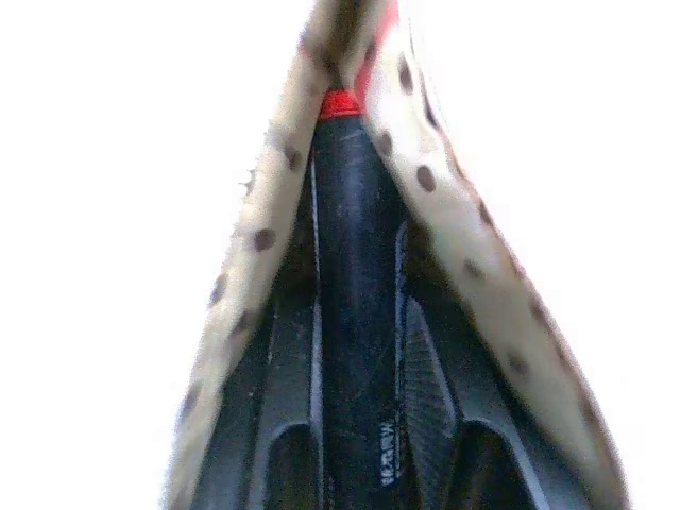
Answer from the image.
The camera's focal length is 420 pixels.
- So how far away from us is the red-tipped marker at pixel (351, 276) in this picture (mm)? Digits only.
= 76
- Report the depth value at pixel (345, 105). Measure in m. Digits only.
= 0.070
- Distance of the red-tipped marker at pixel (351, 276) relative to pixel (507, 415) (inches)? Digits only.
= 1.3
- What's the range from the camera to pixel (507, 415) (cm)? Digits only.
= 5.6
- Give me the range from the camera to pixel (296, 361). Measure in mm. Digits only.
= 62
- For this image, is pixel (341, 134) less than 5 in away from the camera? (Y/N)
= Y
